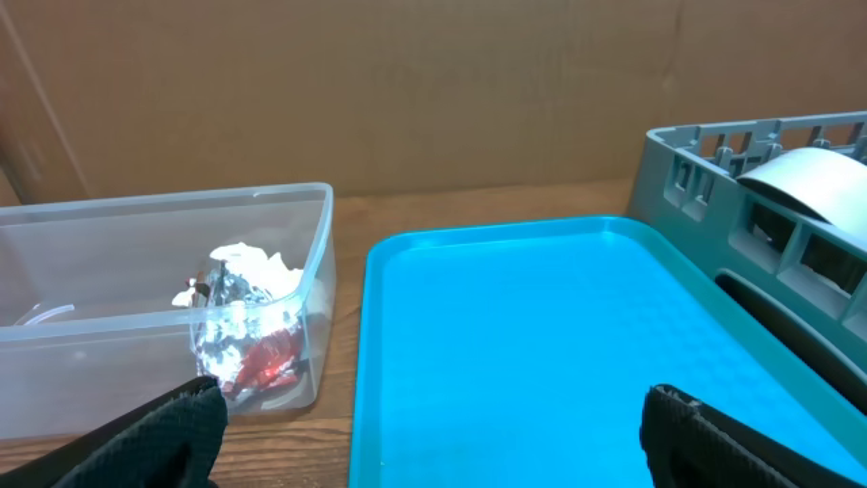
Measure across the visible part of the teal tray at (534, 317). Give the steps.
Real span ≈ 30.8 cm
Opposite edges: (359, 352), (790, 352)
Apparent span = 790 - 359 = 431 px
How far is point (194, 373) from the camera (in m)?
0.271
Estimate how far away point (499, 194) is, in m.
0.602
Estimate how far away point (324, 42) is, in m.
0.530
